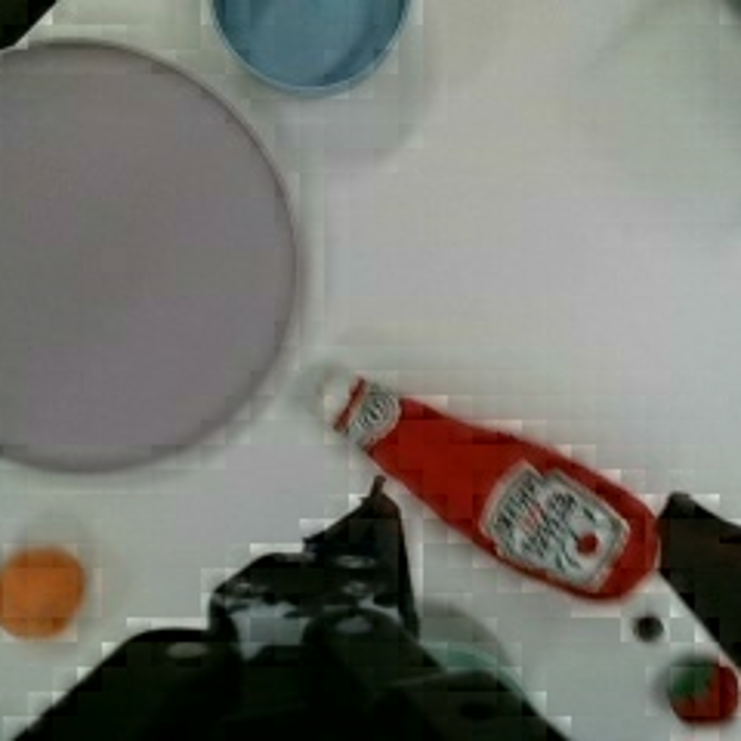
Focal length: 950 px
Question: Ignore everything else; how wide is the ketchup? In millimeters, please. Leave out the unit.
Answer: 57

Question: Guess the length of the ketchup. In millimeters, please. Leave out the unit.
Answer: 198

